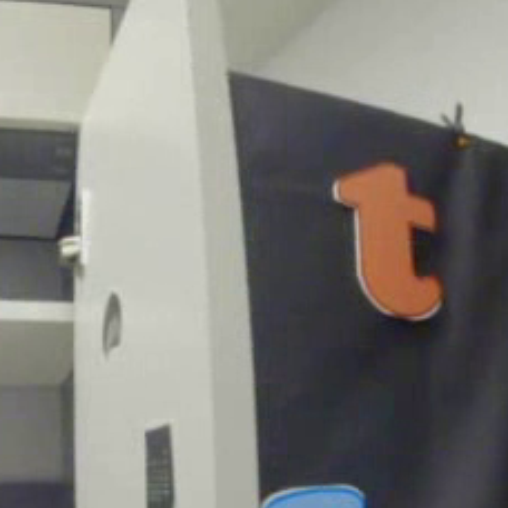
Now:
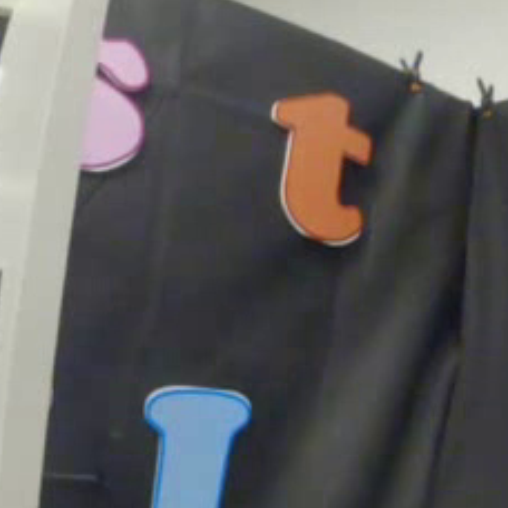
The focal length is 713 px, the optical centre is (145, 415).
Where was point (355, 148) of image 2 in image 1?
[419, 215]
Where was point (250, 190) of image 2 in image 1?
[327, 278]
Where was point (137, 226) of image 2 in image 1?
hidden
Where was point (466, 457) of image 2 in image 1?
out of view
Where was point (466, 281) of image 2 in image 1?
out of view
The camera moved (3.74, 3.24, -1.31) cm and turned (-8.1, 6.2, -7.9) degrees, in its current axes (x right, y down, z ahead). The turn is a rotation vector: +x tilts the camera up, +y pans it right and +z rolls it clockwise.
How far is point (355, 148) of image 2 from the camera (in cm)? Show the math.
Same point in image 1: (419, 215)
Lens distortion: too large to triangulate
Depth ≈ 97.3 cm
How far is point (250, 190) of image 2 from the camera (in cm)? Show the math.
Same point in image 1: (327, 278)
Lens distortion: too large to triangulate
Depth ≈ 90.5 cm
